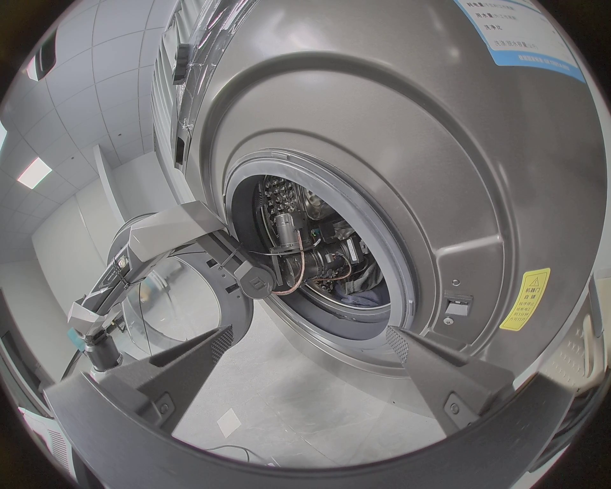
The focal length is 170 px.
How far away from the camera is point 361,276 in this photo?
326 mm

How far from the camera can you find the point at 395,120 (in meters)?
0.062

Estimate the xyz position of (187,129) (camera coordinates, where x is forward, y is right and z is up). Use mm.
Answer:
(188, -184, 177)

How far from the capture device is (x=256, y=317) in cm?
88.7

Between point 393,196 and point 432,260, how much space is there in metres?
0.050

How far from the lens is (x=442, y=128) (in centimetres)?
5.0

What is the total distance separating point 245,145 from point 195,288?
344 millimetres

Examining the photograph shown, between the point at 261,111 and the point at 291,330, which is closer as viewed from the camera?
the point at 261,111

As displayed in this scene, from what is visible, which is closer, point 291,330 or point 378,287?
point 378,287

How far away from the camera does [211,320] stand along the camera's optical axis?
14.59 inches

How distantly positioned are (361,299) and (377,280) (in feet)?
0.166

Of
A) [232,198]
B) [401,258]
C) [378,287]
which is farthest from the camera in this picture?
[378,287]

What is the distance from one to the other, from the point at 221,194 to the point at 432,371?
32.5 cm

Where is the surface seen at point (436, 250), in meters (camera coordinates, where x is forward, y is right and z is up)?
(0.087, 0.081, -0.004)

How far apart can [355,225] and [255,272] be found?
177 millimetres

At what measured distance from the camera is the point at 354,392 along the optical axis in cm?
38.7

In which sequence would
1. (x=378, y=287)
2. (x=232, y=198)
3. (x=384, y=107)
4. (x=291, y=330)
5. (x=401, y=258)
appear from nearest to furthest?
(x=384, y=107)
(x=401, y=258)
(x=232, y=198)
(x=378, y=287)
(x=291, y=330)

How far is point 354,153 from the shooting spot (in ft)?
0.293

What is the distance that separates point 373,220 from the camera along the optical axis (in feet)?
0.336

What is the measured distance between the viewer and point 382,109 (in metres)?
0.063

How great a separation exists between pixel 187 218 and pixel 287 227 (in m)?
0.153

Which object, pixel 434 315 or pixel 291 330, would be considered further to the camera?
pixel 291 330

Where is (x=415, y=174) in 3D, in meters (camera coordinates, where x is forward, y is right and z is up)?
(0.073, 0.056, 0.036)
